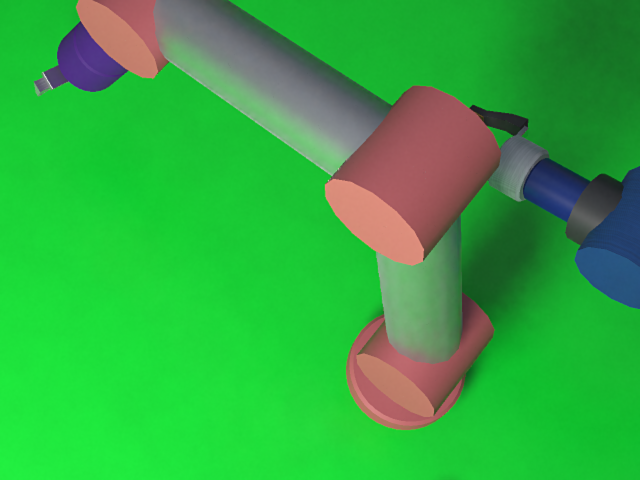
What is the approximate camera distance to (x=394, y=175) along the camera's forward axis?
3.505ft

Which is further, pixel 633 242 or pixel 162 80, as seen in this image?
pixel 162 80

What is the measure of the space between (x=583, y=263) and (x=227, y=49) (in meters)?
0.431

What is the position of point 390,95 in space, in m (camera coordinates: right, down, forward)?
(0.090, -0.184, 1.675)

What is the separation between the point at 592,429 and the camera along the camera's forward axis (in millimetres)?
1569

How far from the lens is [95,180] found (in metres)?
1.587

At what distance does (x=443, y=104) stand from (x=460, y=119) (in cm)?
1.9

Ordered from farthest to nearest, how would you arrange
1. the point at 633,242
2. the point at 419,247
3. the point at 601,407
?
the point at 601,407 → the point at 633,242 → the point at 419,247

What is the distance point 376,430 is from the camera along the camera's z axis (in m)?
1.534

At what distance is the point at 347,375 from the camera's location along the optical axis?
1.538 metres

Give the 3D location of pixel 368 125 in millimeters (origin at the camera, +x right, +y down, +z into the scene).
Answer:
(41, -97, 1116)

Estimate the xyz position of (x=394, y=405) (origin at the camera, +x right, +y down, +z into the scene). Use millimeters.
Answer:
(85, 190, 1511)

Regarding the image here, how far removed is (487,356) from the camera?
5.186ft

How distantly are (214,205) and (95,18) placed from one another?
36.6 cm

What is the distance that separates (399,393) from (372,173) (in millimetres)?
422

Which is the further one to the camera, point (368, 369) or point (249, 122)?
point (249, 122)

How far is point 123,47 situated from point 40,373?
41.8 cm

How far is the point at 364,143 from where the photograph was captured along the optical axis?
3.621 feet

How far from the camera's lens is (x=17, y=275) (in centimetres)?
153.8

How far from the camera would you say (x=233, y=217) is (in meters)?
1.595

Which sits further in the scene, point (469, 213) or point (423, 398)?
point (469, 213)

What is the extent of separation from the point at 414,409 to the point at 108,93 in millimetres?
548

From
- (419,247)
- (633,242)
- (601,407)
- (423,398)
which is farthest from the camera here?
(601,407)
